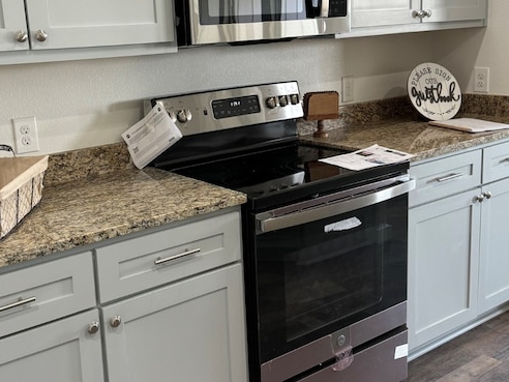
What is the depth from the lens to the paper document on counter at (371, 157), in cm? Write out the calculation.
Opposite edges: (319, 160), (411, 156)
Actual size across the view ≈ 32.7 cm
Size in the image = √((411 - 319)² + (160 - 156)²) = 92 px
Focal length ≈ 610 px
Distance = focal length · actual size / size in the image = 610 · 32.7 / 92 = 216.8 cm
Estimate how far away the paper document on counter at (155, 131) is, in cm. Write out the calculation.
Opposite edges: (130, 156), (175, 120)
Actual size across the view ≈ 20.2 cm
Size in the image = √((175 - 130)² + (156 - 120)²) = 58 px
Distance = focal length · actual size / size in the image = 610 · 20.2 / 58 = 212.4 cm
